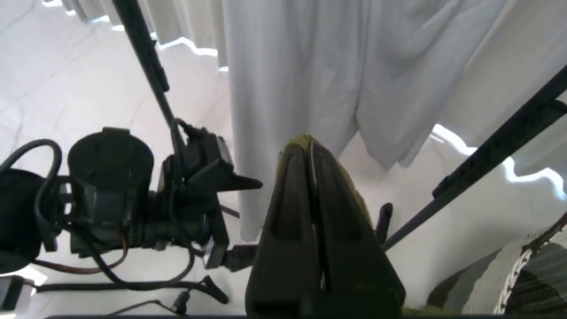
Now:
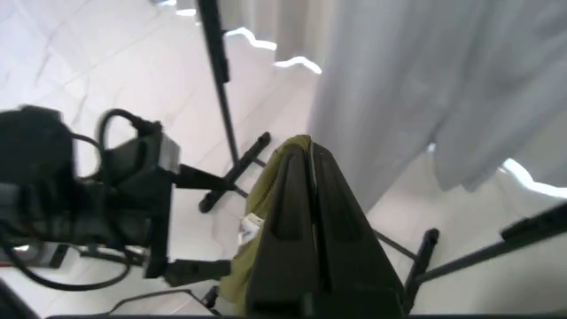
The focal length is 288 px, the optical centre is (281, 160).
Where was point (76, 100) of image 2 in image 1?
[11, 130]
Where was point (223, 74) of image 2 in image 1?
[161, 83]
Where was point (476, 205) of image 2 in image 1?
[422, 175]
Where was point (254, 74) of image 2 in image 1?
[201, 81]
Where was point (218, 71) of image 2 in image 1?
[154, 80]
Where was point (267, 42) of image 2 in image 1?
[208, 50]
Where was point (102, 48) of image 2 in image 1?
[34, 72]
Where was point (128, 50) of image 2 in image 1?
[64, 71]
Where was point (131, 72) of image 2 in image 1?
[71, 94]
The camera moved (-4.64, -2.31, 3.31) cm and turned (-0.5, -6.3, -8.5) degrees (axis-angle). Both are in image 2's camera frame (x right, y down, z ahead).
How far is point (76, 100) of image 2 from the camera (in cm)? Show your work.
Same point in image 1: (11, 130)
Lens distortion: too large to triangulate
Estimated depth ≈ 129.2 cm
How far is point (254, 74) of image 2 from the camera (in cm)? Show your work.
Same point in image 1: (201, 81)
Lens distortion: small
With the camera's turn undone = (201, 81) rotated by (0.5, 6.3, 8.5) degrees = (246, 72)
Shift in x = 246 - 254 = -8 px, too small to triangulate
Estimated depth ≈ 140.4 cm
